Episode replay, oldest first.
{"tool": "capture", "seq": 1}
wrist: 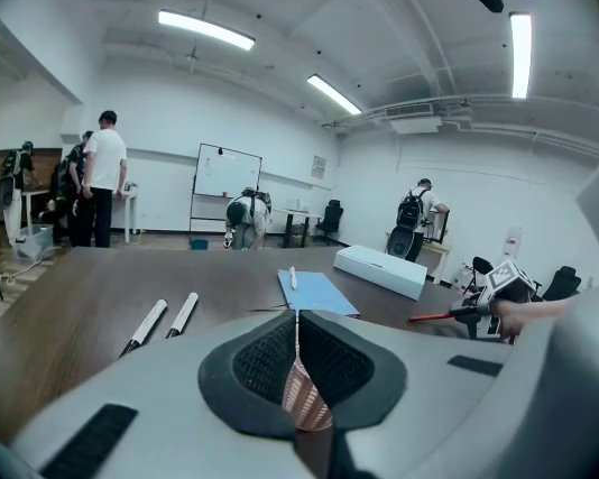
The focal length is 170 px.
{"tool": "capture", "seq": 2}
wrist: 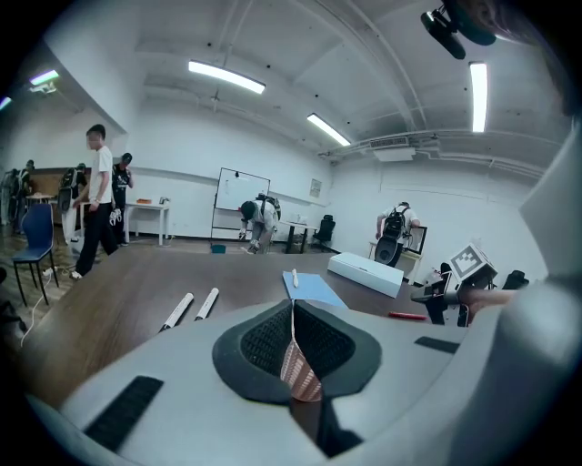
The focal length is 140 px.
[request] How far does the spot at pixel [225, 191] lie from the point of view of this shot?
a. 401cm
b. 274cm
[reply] b.
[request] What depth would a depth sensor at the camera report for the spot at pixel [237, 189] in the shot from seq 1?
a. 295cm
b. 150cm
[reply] a.
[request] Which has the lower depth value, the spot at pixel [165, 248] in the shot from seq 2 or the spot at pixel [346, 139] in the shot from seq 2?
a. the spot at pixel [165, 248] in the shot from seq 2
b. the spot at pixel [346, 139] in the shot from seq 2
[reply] a.
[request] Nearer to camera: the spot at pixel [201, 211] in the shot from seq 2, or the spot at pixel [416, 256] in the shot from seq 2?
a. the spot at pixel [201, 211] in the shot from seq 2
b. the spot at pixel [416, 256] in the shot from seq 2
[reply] b.
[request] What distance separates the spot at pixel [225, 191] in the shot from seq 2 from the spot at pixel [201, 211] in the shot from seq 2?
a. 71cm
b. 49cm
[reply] a.
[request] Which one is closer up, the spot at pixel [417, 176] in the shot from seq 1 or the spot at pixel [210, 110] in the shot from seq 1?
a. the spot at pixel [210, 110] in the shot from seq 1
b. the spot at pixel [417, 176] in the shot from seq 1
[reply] a.
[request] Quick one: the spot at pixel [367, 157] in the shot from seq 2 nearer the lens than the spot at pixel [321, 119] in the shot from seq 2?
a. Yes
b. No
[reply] b.
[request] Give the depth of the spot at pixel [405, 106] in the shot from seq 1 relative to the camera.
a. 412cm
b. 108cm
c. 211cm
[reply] c.
